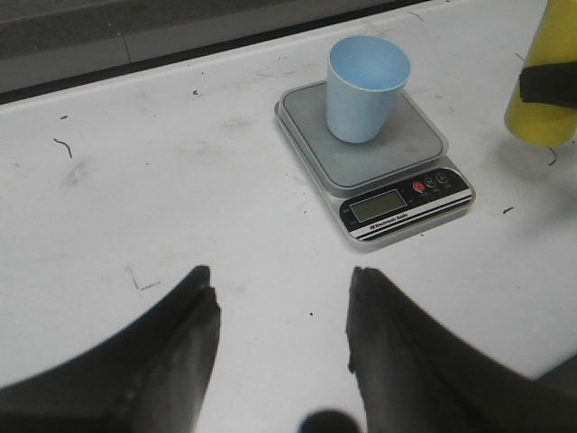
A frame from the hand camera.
[request] Is point [354, 312] nearer the camera than point [229, 101] is?
a) No b) Yes
[reply] b)
[request] Is point [181, 75] nearer the camera than point [550, 118] is?
a) No b) Yes
[reply] a)
[request] Is point [1, 321] nearer the camera than point [165, 179] is?
a) No b) Yes
[reply] b)
[request] In this picture, how far from the camera is point [552, 238]?
a) 82.5 cm b) 44.8 cm c) 152.1 cm
[reply] b)
[request] Length of the straight line joining point [181, 75] and point [552, 238]?
a) 45.2 cm b) 90.5 cm
[reply] a)
